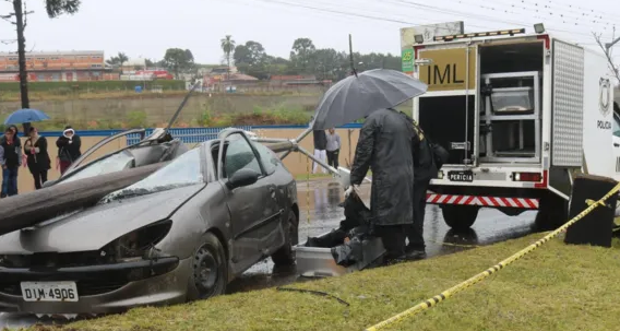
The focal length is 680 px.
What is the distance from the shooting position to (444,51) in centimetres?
954

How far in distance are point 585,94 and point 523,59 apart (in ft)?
3.50

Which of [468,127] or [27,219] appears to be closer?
[27,219]

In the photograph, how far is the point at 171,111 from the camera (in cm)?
4107

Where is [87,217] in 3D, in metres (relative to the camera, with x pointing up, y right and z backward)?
(-0.42, -1.79, -5.55)

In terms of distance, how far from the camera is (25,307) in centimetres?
533

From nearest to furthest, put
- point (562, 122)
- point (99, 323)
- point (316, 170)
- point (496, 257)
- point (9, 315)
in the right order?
point (99, 323), point (9, 315), point (496, 257), point (562, 122), point (316, 170)

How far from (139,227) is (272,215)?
81.9 inches

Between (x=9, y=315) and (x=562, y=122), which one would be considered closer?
(x=9, y=315)

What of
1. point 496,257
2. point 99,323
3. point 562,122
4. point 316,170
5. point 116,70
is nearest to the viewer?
point 99,323

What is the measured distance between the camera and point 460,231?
10.5 metres

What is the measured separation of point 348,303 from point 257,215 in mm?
1857

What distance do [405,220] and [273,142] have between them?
371 cm

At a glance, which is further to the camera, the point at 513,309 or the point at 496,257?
the point at 496,257

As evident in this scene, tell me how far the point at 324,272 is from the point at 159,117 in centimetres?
3520

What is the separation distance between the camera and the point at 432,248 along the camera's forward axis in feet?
29.6

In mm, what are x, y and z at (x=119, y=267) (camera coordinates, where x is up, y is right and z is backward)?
(-766, -1434, -5183)

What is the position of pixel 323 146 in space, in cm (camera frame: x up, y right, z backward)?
(52, 39, -1929)

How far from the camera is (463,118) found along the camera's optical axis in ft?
32.3

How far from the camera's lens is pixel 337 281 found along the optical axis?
6.08m

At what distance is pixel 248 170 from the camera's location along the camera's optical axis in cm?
644

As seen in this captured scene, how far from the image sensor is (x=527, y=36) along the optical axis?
878 centimetres

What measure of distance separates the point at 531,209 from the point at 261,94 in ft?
117
